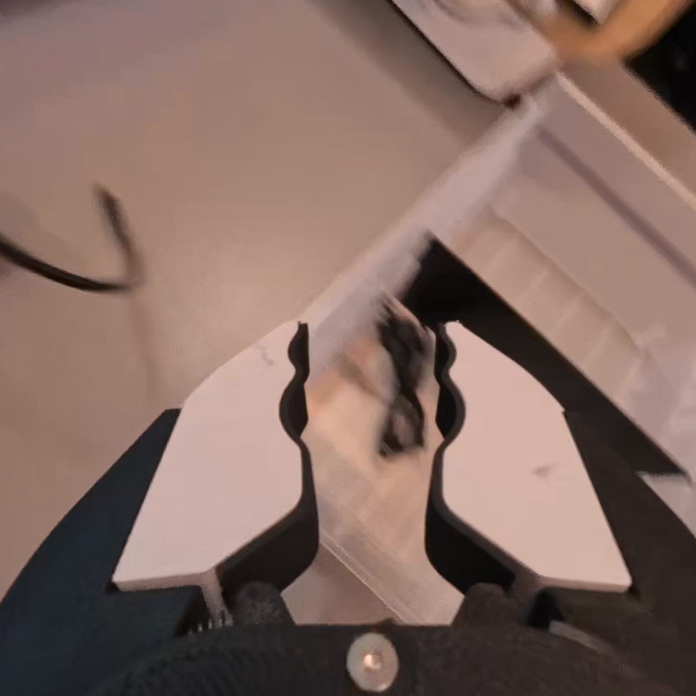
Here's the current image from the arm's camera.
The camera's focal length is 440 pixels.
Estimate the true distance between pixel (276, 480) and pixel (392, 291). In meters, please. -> Approximately 0.210 meters.
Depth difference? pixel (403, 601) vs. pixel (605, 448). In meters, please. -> The gap is 0.175 meters.
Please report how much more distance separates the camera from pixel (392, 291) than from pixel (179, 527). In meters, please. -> That's about 0.205 meters.
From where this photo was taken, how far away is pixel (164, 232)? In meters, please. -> It's roughly 0.294 meters from the lens.
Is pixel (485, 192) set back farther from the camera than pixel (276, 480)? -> Yes.
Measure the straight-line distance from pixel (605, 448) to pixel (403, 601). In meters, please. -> Around 0.218 meters, point to point.
